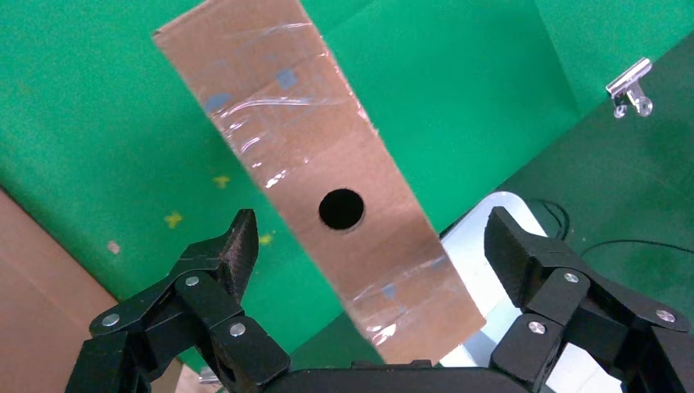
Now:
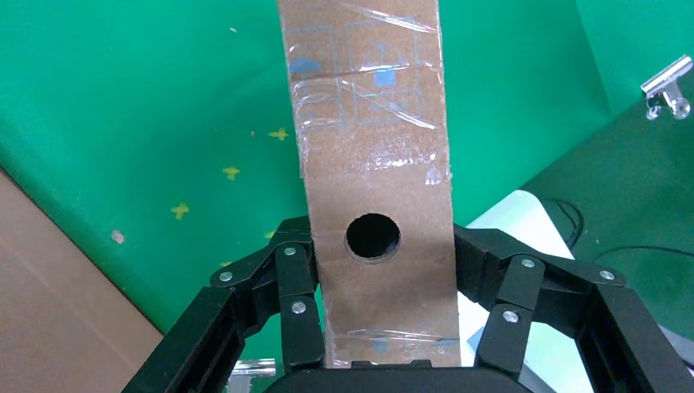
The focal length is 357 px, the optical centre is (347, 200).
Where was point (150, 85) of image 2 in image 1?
[142, 102]
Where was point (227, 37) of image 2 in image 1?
hidden
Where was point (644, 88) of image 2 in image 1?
[609, 88]
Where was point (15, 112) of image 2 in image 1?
[13, 132]
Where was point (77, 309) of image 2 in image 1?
[75, 318]
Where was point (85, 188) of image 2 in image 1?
[81, 202]
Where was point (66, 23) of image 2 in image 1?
[61, 47]
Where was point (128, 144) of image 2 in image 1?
[122, 158]
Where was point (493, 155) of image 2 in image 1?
[471, 156]
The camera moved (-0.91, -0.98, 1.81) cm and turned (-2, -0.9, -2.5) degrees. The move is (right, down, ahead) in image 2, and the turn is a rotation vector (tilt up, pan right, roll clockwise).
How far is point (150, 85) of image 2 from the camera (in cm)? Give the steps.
In image 1: (142, 102)
Lens distortion: small
Without the rotation = (142, 102) rotated by (2, 0.9, 2.5) degrees = (152, 81)
Parallax in y = 81 − 85 = -4 px, too small to triangulate
Depth ≈ 30.0 cm
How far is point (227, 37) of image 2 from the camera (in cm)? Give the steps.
In image 1: hidden, so can't triangulate
Depth ≈ 30.7 cm
